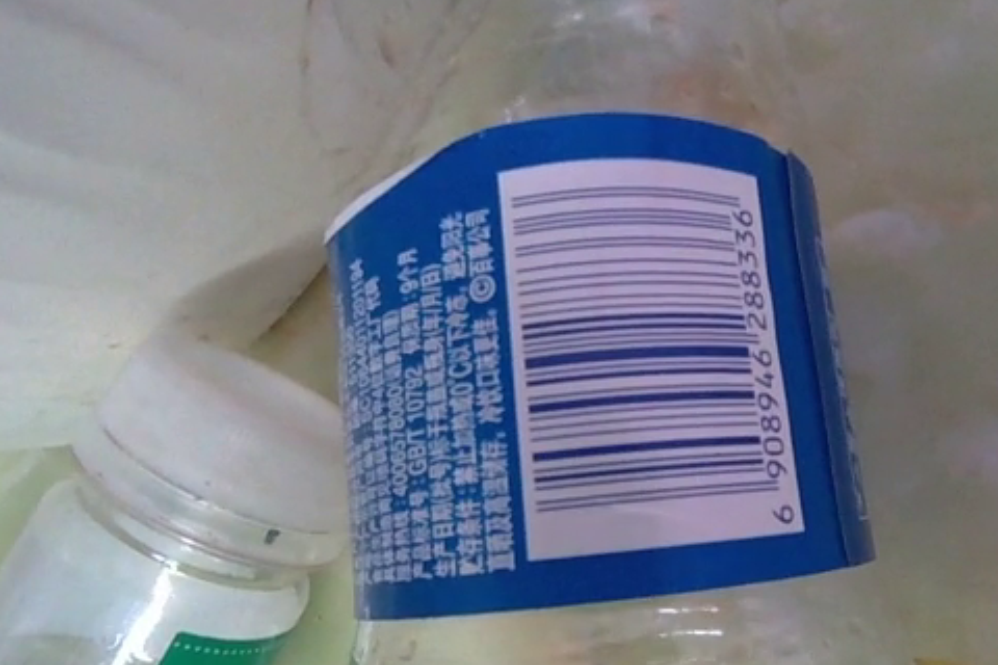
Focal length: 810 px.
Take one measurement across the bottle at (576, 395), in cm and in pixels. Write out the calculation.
Physical size ≈ 4.7 cm
Opposite edges: (344, 400), (843, 391)
Apparent size = √((843 − 344)² + (400 − 391)²) = 499 px
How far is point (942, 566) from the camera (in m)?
0.107
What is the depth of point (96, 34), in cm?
8.9
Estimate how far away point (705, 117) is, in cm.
7.8
